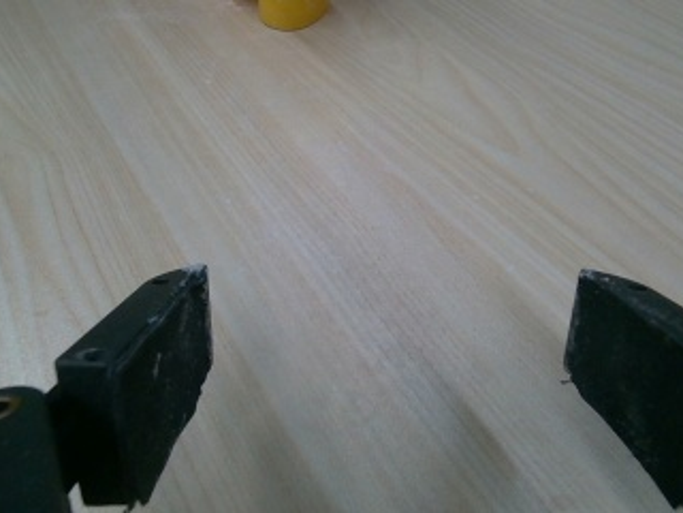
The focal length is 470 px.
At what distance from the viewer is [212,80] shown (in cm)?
19.8

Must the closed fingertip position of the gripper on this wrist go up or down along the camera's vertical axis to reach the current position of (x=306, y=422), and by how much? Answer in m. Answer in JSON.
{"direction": "down", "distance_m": 0.037}

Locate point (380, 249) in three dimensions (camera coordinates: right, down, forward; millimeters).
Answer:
(13, -2, 154)

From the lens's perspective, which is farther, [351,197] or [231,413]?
[351,197]

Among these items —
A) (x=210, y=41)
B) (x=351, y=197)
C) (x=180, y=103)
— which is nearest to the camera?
(x=351, y=197)

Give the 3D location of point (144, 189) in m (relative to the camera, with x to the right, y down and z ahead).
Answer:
(-0.068, -0.023, 0.160)

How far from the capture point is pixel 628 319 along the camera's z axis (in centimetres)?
7.9

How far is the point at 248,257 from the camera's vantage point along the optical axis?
0.148 m

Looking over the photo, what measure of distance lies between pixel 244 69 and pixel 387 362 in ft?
0.475

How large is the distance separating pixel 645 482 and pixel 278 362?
0.328 feet

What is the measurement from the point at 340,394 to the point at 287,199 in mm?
71

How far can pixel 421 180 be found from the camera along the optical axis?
17.3 centimetres

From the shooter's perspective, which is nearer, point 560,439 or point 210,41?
point 560,439

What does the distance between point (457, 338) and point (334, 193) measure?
0.066 meters

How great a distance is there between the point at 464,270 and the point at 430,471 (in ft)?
0.208

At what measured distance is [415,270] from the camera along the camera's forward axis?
0.150 metres

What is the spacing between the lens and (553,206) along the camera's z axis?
17.0cm

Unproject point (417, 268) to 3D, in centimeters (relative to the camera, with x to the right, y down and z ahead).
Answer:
(2.5, 0.4, 15.0)

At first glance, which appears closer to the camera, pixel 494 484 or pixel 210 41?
pixel 494 484

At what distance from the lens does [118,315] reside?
0.239ft

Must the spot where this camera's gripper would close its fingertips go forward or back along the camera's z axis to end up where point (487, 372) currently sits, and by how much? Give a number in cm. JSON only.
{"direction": "forward", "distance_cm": 1.9}

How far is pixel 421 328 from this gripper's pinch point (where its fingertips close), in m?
0.033

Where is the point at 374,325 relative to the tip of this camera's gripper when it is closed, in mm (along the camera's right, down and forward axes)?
(1, 14, 25)

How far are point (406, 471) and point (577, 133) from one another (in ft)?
0.516

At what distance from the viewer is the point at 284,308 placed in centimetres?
13.9

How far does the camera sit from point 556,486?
0.116m

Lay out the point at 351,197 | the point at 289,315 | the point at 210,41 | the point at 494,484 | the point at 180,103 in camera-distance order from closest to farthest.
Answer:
the point at 494,484
the point at 289,315
the point at 351,197
the point at 180,103
the point at 210,41
